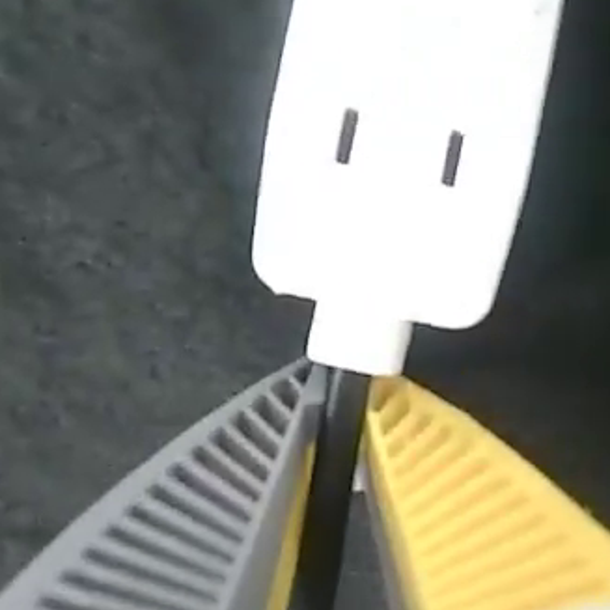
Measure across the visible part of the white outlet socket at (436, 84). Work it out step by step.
Physical size ≈ 3.2 cm
Endpoints: (275, 91), (547, 80)
Size in pixels = √((547 - 275)² + (91 - 80)²) = 272 px
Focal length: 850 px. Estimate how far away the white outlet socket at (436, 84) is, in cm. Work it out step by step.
Distance = focal length · physical size / size in pixels = 850 · 3.2 / 272 = 10.0 cm
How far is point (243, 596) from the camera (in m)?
0.09
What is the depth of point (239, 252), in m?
0.14
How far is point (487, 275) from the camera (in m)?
0.10
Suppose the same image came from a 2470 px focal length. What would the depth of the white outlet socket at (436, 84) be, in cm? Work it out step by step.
Distance = focal length · physical size / size in pixels = 2470 · 3.2 / 272 = 29.1 cm
